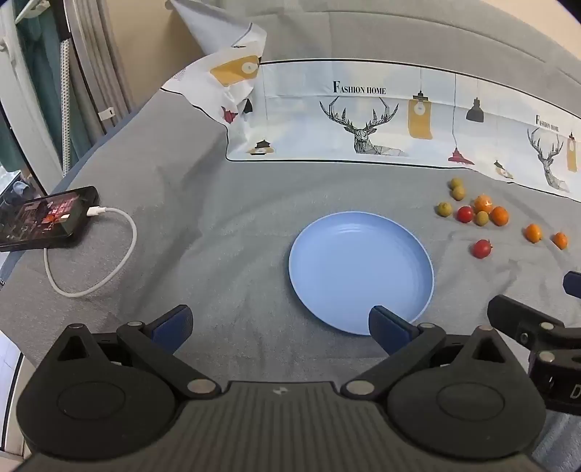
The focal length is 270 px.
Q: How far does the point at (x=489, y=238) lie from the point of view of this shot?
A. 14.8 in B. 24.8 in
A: A. 14.8 in
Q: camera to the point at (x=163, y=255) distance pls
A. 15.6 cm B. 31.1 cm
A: B. 31.1 cm
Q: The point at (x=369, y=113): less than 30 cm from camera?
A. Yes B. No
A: B. No
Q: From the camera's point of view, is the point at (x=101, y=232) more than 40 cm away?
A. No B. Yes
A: A. No
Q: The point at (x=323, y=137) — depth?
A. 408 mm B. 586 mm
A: B. 586 mm
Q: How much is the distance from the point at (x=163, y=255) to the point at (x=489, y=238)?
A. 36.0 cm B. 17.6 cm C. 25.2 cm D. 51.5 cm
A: D. 51.5 cm
